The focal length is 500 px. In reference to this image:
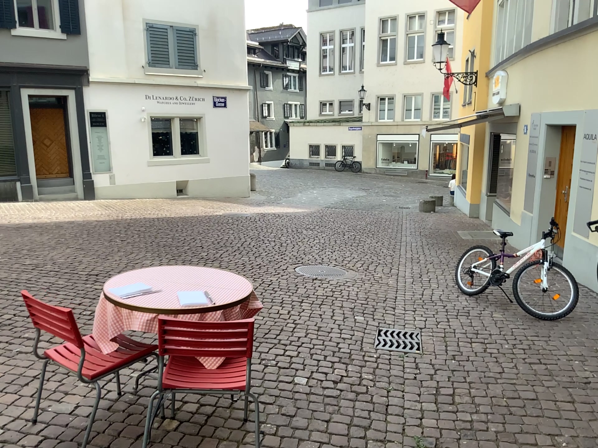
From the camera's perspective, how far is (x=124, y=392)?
3045mm

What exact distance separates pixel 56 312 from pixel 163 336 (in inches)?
22.9

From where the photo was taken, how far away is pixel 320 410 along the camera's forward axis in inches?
117

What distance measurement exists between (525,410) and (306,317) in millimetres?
2155

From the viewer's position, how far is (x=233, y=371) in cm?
233

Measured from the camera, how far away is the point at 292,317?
15.4 feet

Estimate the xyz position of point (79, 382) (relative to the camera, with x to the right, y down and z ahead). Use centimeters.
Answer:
(-133, 98, 309)

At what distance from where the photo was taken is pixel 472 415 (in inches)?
116

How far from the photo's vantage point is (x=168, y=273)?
2973mm

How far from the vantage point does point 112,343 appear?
8.24ft

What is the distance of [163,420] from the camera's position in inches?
107

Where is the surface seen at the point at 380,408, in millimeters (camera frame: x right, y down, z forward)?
(527, 1121, 3027)

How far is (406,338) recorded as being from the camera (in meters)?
4.28

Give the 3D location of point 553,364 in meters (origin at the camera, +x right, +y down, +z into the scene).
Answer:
(1.94, 1.05, 3.73)
